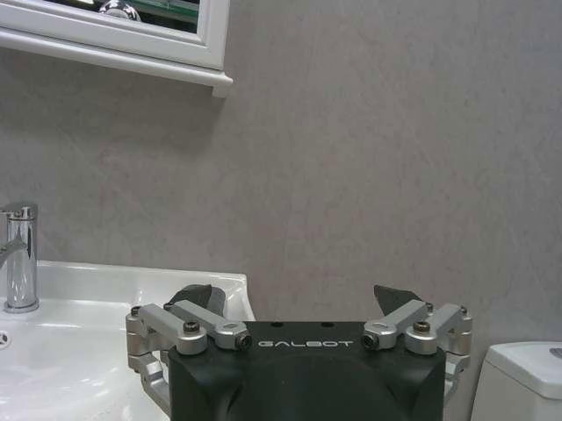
The chrome tap near (x=20, y=253) — depth? A rough figure will do.
about 57 cm

Let me know the depth of the surface at (x=105, y=42). A rough figure will do.
about 53 cm

How far does the camera sit from the washbasin near (x=97, y=279)? A rough figure will do.
about 66 cm

Give the 3D distance separating the washbasin near (x=97, y=279) and the chrome tap near (x=20, y=253). A rough figure will do.
about 14 cm

